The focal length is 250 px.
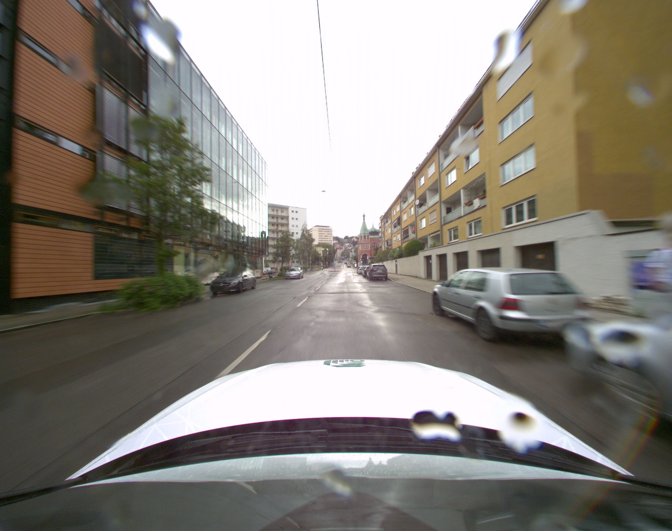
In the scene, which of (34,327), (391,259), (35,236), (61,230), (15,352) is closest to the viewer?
(15,352)

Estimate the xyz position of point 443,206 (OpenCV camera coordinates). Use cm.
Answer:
(1094, -603, 2683)

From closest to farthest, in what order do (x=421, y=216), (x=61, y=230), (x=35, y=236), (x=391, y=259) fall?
(x=35, y=236) < (x=61, y=230) < (x=421, y=216) < (x=391, y=259)

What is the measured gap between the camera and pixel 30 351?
524cm

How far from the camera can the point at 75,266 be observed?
10.8 meters

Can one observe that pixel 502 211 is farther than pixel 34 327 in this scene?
Yes

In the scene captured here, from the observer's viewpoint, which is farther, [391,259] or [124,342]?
[391,259]

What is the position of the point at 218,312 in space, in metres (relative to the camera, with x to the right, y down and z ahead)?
(-4.52, 1.75, 9.33)

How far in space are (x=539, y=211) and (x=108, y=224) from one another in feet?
72.2

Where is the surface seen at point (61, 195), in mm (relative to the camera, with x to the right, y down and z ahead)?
(-11463, -2787, 10305)

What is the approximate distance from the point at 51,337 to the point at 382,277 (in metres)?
22.0

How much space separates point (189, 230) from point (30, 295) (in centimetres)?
567

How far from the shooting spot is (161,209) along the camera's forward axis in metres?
10.2

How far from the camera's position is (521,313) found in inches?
178

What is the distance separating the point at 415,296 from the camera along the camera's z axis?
40.9 feet

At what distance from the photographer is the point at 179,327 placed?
7.09 m

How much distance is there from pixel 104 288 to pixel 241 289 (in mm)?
6259

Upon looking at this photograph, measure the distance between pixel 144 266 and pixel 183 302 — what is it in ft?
18.2

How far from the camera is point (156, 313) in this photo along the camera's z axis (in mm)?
9340

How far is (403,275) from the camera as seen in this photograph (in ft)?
99.6

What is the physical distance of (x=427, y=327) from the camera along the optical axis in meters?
6.30

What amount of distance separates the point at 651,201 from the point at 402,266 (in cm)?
2173

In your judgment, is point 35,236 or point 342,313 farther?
point 35,236
